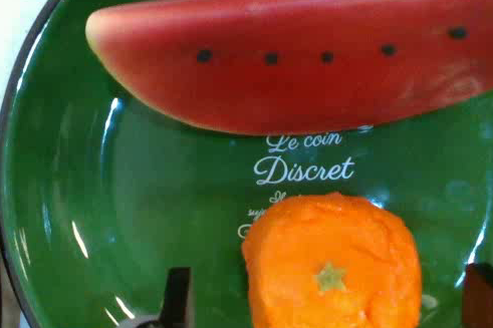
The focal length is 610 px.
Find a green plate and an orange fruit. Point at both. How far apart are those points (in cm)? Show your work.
Green plate: pixel (115, 194), depth ≈ 25.1 cm
Orange fruit: pixel (331, 259), depth ≈ 19.4 cm
Gap in the image plane ≈ 8.1 cm
Depth gap = 25.1 - 19.4 = 5.7 cm
Straight-line distance = sqrt(gap in the image plane^2 + depth gap^2) = sqrt(8.1^2 + 5.7^2) = 9.9 cm
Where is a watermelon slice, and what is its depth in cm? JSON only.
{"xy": [372, 47], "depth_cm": 17.8}
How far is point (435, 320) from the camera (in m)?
0.233
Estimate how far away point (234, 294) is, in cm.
24.2
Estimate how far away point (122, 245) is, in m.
0.249
